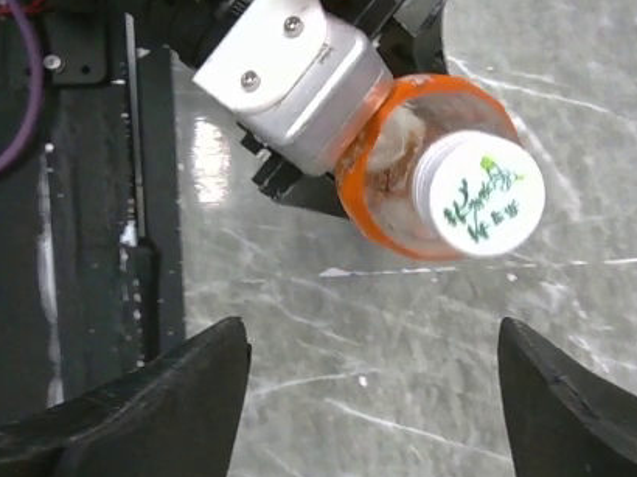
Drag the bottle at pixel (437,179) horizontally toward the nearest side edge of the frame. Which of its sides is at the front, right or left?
right
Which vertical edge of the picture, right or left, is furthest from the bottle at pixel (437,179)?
left
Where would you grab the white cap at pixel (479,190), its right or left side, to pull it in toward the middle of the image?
left
